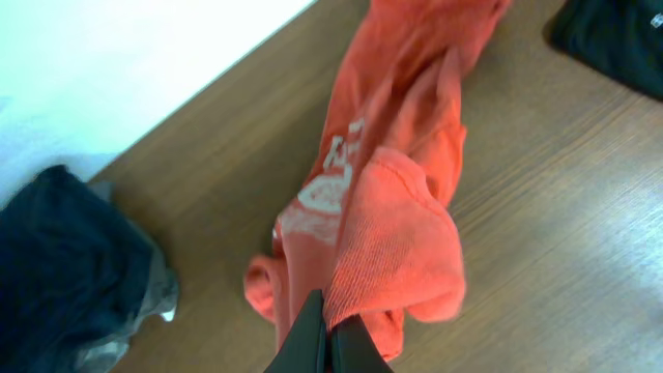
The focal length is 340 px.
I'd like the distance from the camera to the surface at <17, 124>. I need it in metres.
0.398 m

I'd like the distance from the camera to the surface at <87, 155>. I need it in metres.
0.495 m

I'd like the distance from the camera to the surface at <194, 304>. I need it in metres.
0.453 m

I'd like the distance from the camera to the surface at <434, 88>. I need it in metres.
0.425 m

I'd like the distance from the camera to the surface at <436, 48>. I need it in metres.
0.446 m

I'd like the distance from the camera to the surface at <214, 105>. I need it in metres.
0.520 m

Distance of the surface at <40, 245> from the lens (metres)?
0.425 m

